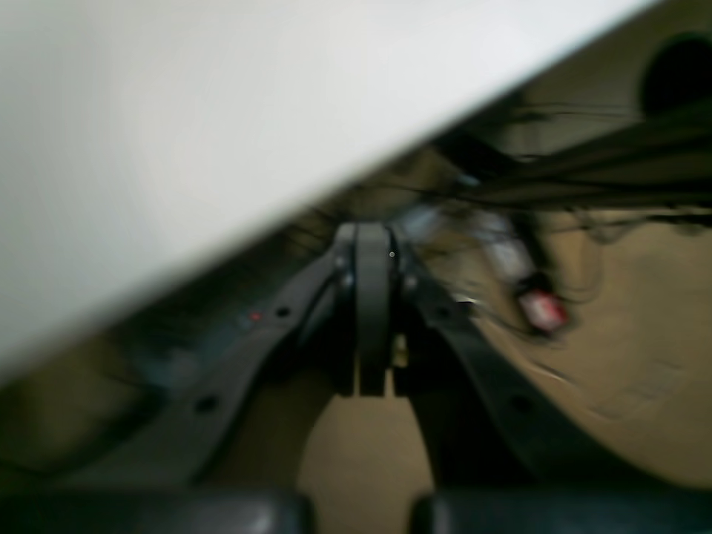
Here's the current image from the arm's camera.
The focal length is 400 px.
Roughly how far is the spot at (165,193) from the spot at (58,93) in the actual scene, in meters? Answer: About 0.064 m.
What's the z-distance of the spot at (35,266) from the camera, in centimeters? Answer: About 19.5 cm.
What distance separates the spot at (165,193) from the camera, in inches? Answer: About 7.5 in.
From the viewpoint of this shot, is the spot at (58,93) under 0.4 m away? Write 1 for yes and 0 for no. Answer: 1
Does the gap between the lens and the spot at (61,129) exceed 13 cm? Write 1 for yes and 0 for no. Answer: 1
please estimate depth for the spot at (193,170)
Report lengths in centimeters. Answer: About 18.8 cm.
